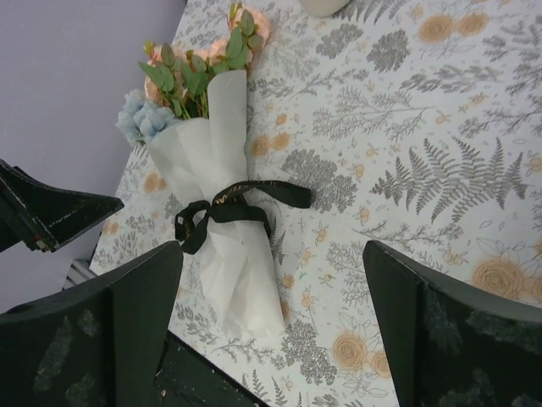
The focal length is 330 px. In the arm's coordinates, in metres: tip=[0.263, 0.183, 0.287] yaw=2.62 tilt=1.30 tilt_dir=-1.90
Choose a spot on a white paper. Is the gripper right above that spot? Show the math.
White paper: at (198, 154)
Going straight down, the gripper lands at: (414, 298)
Gap right in the picture ≈ -0.260 m
Gap up in the picture ≈ 0.220 m
Picture right, in the arm's axes = (cos(yaw), sin(yaw)) = (cos(2.62), sin(2.62)) = (-0.867, 0.498)
Picture up, in the arm's axes = (-sin(yaw), cos(yaw)) = (-0.498, -0.867)
Move = gap right · picture right + gap up · picture up = -0.260 · (-0.867, 0.498) + 0.220 · (-0.498, -0.867) = (0.116, -0.320) m
Target = tip + move = (0.263, 0.183) + (0.116, -0.320) = (0.379, -0.137) m
Distance to move = √(0.116² + (-0.320)²) = 0.340 m
Lined up (within 0.02 m)? 0.340 ≥ 0.02, so no
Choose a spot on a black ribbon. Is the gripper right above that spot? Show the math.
Black ribbon: at (229, 207)
Going straight down, the gripper lands at: (414, 298)
Gap right in the picture ≈ -0.210 m
Gap up in the picture ≈ 0.129 m
Picture right, in the arm's axes = (cos(yaw), sin(yaw)) = (cos(2.62), sin(2.62)) = (-0.867, 0.498)
Picture up, in the arm's axes = (-sin(yaw), cos(yaw)) = (-0.498, -0.867)
Move = gap right · picture right + gap up · picture up = -0.210 · (-0.867, 0.498) + 0.129 · (-0.498, -0.867) = (0.118, -0.216) m
Target = tip + move = (0.263, 0.183) + (0.118, -0.216) = (0.381, -0.033) m
Distance to move = √(0.118² + (-0.216)²) = 0.246 m
Lined up (within 0.02 m)? 0.246 ≥ 0.02, so no
